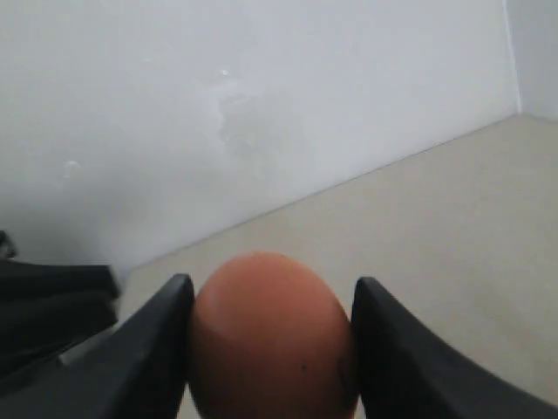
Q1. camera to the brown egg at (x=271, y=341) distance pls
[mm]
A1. Roughly 91mm.

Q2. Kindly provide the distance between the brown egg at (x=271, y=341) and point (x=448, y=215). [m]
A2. About 0.477m apart.

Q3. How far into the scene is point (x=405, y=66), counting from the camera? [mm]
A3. 634mm from the camera.

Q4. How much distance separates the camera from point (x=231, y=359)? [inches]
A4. 3.6in, roughly.

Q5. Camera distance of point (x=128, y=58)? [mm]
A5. Estimated at 553mm.

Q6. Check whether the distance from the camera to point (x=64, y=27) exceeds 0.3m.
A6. Yes

